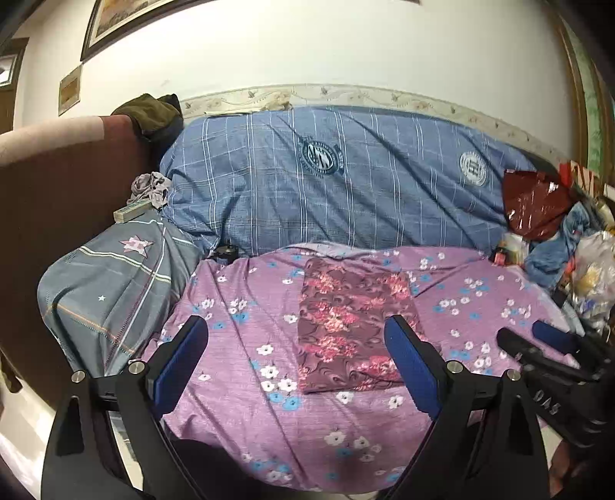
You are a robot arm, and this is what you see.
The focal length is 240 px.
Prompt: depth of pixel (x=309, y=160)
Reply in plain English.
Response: Pixel (x=309, y=160) lies at roughly 63.1 centimeters from the camera.

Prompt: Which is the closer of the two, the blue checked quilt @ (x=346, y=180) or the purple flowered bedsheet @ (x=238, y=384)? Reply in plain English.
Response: Of the two, the blue checked quilt @ (x=346, y=180) and the purple flowered bedsheet @ (x=238, y=384), the one nearest the camera is the purple flowered bedsheet.

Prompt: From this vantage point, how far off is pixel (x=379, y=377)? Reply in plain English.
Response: From the lens, pixel (x=379, y=377) is about 27.5 centimeters away.

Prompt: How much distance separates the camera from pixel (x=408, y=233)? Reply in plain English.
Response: The picture puts pixel (x=408, y=233) at a depth of 63.8 centimeters.

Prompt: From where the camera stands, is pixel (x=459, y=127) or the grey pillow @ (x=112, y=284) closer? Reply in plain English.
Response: From the camera's viewpoint, the closer of pixel (x=459, y=127) and the grey pillow @ (x=112, y=284) is the grey pillow @ (x=112, y=284).

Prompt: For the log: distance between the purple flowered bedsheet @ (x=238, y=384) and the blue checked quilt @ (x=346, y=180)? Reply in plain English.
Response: From the purple flowered bedsheet @ (x=238, y=384) to the blue checked quilt @ (x=346, y=180) it is 56.1 centimeters.

